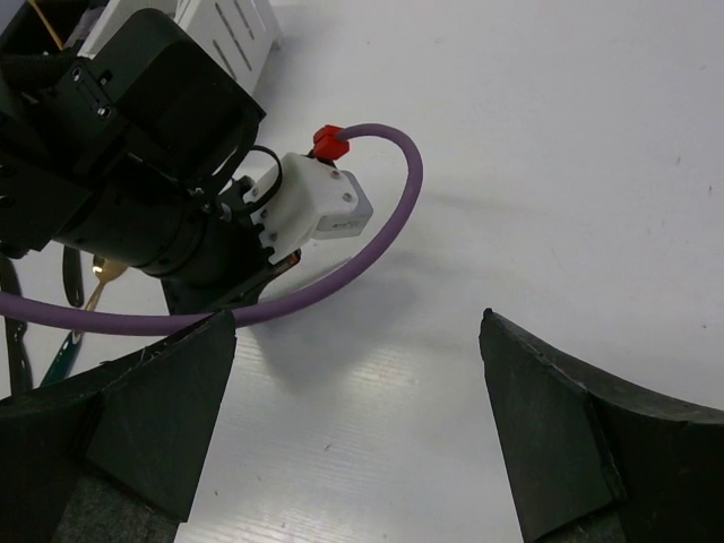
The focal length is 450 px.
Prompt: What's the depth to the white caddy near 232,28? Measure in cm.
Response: 44.6 cm

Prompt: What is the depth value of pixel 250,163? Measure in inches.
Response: 18.8 in

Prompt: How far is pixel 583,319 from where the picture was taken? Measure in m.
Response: 0.346 m

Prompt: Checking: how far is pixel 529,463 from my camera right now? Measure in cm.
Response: 10.1 cm

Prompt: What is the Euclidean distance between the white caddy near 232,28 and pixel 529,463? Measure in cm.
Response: 48.3 cm

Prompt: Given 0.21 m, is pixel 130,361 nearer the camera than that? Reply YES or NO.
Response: YES

